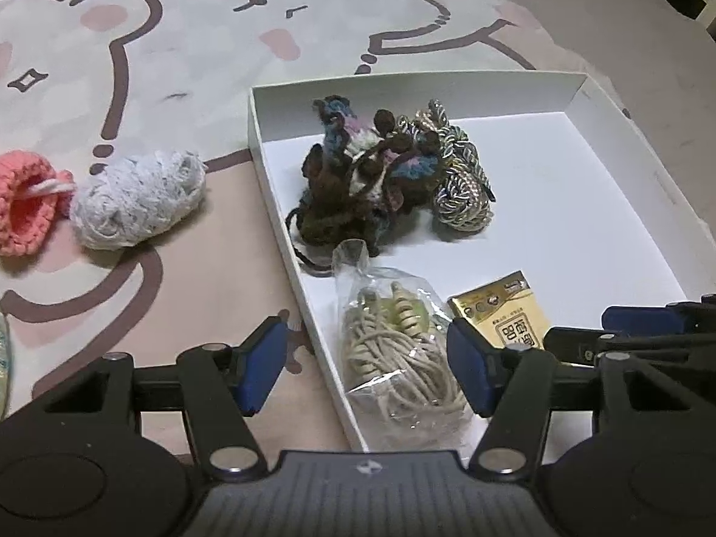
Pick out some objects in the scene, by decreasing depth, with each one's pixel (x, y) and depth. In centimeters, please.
1. twisted cord bundle: [462, 201]; 26.8 cm
2. gold packet: [506, 311]; 23.9 cm
3. white yarn ball: [134, 200]; 21.2 cm
4. twisted cord bundle: [413, 376]; 18.1 cm
5. clear plastic bag: [403, 393]; 17.9 cm

